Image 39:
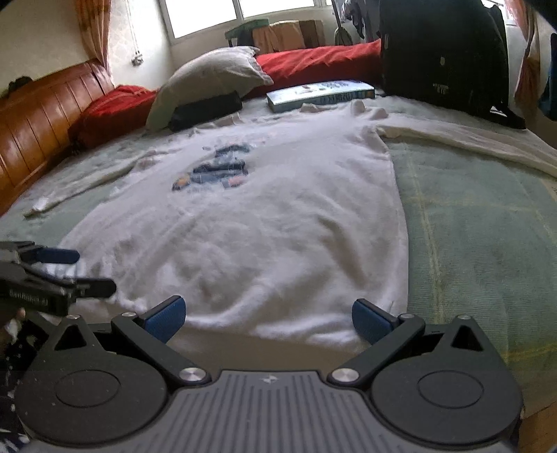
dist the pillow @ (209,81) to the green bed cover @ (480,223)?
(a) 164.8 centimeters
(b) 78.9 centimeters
(b) 78.9 centimeters
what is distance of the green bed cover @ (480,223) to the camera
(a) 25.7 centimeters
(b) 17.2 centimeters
(b) 17.2 centimeters
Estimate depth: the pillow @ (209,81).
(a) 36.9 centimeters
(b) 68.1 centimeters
(b) 68.1 centimeters
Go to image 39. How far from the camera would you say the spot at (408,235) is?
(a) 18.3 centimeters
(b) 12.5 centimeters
(a) 18.3 centimeters
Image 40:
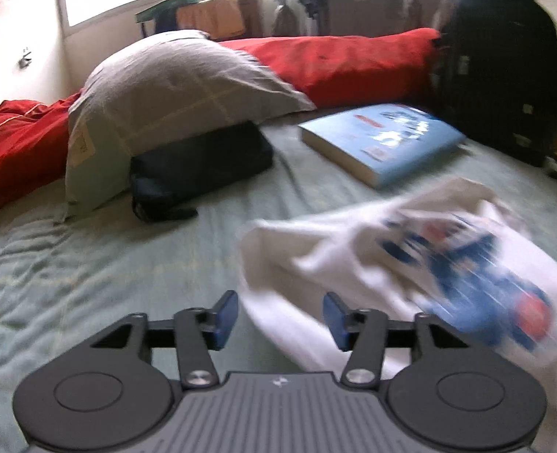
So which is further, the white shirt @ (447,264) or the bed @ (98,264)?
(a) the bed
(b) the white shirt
(a) the bed
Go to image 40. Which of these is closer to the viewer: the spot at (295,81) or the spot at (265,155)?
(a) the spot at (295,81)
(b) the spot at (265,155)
(b) the spot at (265,155)
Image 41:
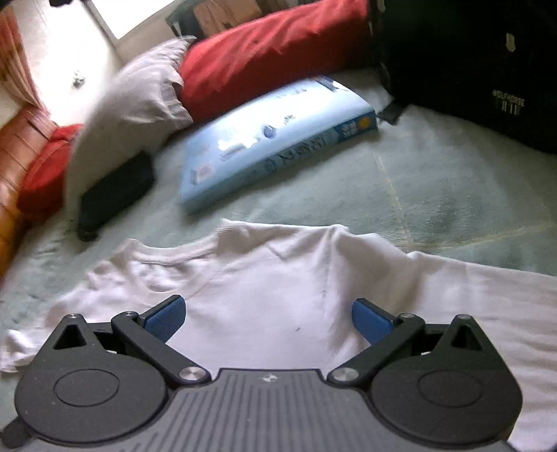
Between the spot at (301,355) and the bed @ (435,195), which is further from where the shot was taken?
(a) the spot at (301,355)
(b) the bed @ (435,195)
(b) the bed @ (435,195)
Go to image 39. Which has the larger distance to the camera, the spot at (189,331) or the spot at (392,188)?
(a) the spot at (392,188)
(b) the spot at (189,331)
(a) the spot at (392,188)
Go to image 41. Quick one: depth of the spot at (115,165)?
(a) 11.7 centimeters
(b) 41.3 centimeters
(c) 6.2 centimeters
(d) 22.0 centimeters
(b) 41.3 centimeters
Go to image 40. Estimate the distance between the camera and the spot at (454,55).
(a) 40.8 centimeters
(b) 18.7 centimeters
(a) 40.8 centimeters
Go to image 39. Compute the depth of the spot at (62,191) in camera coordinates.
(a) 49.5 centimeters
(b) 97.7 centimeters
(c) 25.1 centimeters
(a) 49.5 centimeters
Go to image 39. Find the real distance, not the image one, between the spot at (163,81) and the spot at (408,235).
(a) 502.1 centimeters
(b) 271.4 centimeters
(b) 271.4 centimeters
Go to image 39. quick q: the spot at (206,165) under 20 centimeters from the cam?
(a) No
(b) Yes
(a) No
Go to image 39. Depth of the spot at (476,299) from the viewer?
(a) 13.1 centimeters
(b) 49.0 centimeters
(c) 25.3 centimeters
(a) 13.1 centimeters
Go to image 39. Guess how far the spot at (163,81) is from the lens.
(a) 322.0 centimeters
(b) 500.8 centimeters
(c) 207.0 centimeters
(c) 207.0 centimeters
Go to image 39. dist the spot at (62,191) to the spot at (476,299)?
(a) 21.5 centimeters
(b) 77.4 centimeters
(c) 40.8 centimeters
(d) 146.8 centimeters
(b) 77.4 centimeters
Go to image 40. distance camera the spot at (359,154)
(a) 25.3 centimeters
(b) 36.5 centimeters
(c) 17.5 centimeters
(b) 36.5 centimeters
